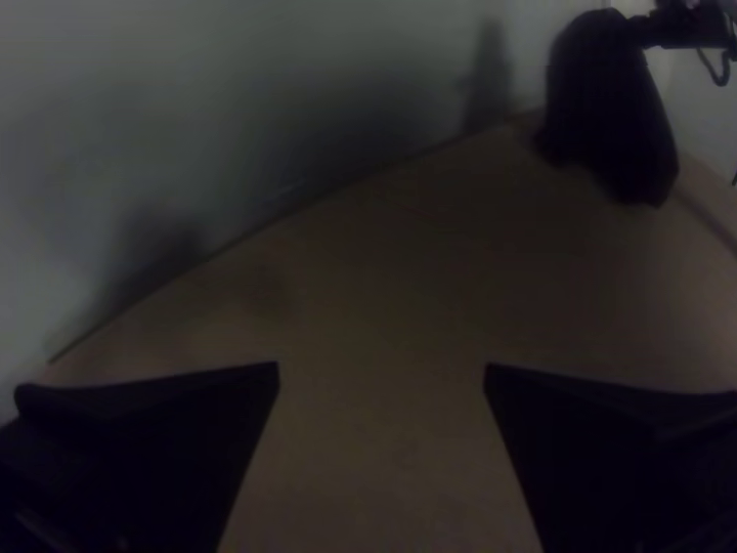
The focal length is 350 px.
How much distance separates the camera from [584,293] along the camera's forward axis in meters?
0.309

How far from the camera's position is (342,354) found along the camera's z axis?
0.998 feet

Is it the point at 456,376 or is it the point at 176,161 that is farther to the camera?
the point at 176,161

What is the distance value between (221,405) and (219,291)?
32.3cm

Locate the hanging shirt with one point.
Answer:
(611,117)

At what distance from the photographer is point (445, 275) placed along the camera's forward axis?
0.345m

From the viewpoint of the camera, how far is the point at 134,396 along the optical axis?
0.055m

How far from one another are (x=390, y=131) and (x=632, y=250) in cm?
42.9

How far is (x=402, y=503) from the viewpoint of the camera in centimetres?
21.9

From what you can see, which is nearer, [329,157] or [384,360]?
[384,360]

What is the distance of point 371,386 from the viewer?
28.3cm

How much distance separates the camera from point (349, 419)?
266mm

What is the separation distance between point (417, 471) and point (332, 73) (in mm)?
502

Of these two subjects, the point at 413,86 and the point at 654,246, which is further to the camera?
the point at 413,86

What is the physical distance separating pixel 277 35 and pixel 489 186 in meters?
0.346

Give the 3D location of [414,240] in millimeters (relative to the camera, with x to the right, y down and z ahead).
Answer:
(49, -40, 380)

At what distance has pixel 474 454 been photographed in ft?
0.770

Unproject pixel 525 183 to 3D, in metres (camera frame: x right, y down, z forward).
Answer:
(0.207, -0.124, 0.425)
